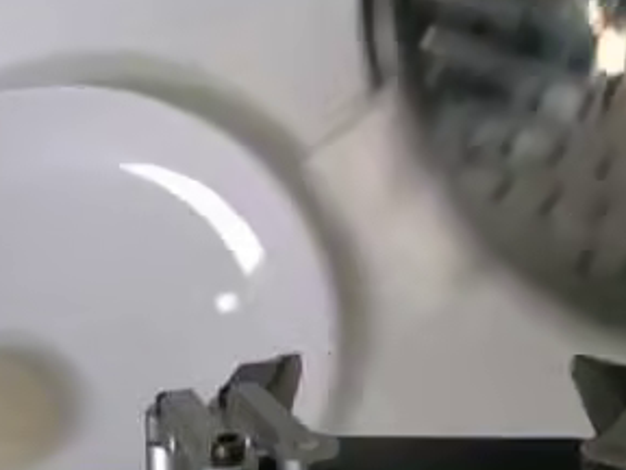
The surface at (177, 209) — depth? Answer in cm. 46.2
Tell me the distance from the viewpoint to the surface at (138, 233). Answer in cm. 46.7
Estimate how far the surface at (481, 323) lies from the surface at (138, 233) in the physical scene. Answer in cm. 23.6
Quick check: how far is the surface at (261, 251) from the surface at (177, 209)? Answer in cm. 5.9
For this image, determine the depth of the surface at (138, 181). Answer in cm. 45.8
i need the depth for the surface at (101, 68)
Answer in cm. 45.0
